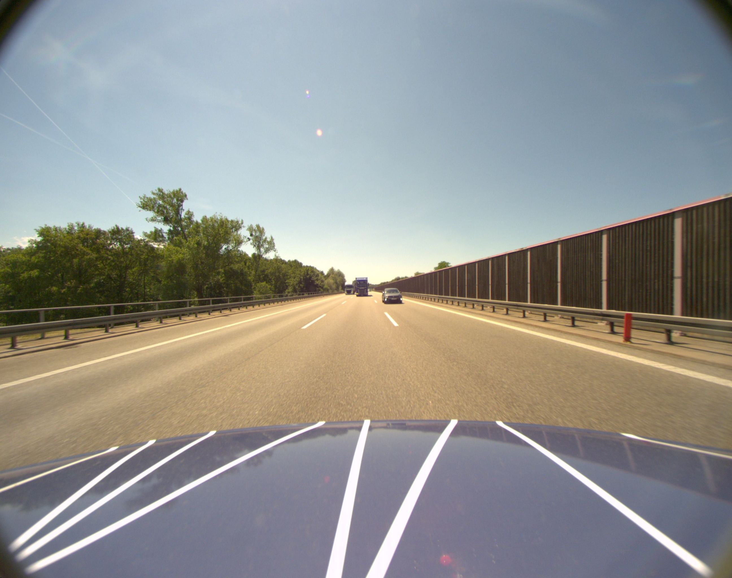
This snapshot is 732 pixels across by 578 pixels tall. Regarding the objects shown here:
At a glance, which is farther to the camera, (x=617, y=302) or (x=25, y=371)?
(x=617, y=302)

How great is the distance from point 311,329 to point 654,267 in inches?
442

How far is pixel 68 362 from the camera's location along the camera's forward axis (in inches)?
259

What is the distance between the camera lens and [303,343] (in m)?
8.10

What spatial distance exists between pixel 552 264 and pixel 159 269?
77506mm

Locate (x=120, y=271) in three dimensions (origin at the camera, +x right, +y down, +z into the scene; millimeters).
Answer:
(-56041, -4615, 58385)

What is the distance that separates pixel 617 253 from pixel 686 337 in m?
4.01

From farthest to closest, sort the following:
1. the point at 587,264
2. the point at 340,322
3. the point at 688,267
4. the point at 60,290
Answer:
1. the point at 60,290
2. the point at 340,322
3. the point at 587,264
4. the point at 688,267

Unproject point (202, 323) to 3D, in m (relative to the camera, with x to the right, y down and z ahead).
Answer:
(-9.02, 1.73, 14.02)

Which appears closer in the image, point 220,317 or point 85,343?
point 85,343

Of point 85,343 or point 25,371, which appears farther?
point 85,343

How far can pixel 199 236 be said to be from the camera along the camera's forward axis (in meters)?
58.6

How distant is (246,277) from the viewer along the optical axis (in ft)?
226

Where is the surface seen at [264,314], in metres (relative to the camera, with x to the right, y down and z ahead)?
(-7.44, 1.61, 18.59)

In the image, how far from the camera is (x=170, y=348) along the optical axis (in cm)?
795

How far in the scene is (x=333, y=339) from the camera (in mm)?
8504

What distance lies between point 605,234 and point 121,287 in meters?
83.5

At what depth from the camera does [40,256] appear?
55.9m

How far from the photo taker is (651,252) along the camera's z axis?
7.21 metres

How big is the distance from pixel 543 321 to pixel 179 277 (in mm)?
63864

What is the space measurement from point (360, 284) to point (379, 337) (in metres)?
46.0

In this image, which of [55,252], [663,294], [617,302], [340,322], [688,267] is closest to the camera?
[688,267]

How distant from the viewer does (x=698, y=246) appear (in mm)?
6216
